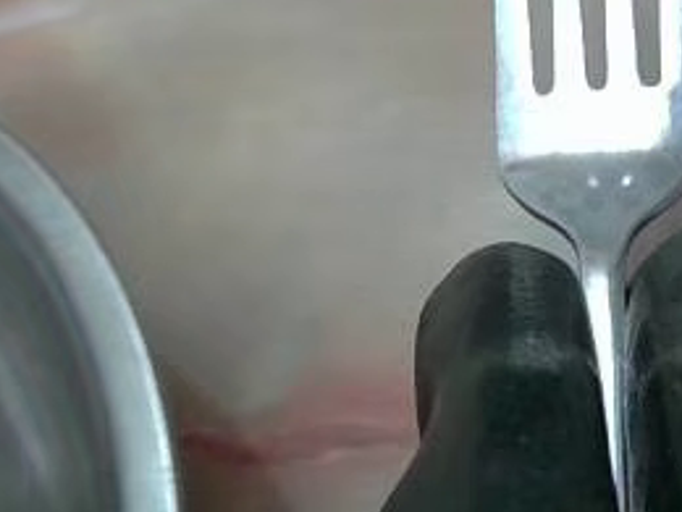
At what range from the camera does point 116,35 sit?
19.1 cm

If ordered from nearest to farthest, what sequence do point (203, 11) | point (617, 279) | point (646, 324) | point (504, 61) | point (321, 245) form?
point (646, 324) < point (617, 279) < point (504, 61) < point (321, 245) < point (203, 11)

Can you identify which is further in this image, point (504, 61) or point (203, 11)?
point (203, 11)

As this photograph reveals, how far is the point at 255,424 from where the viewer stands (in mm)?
135

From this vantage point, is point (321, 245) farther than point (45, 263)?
Yes

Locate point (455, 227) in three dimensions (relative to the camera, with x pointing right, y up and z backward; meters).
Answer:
(0.016, 0.004, -0.146)

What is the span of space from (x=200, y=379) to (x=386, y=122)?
0.159 feet

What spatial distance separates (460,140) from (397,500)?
8.9 cm

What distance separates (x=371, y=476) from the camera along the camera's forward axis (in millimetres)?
127

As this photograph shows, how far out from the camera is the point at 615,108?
0.119 metres

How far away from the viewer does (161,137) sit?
171 mm

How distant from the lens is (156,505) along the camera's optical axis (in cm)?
9.8

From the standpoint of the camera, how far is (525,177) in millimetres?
119

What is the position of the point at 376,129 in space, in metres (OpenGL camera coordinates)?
(0.006, 0.019, -0.162)

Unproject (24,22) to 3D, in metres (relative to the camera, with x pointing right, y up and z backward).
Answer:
(-0.054, 0.041, -0.198)

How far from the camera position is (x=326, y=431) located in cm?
13.2

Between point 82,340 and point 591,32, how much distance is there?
0.230 feet

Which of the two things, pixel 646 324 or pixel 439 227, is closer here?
pixel 646 324

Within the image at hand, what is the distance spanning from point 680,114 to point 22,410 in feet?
0.282

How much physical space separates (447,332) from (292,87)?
0.085m

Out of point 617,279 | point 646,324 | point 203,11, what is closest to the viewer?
point 646,324

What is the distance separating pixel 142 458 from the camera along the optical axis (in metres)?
0.101
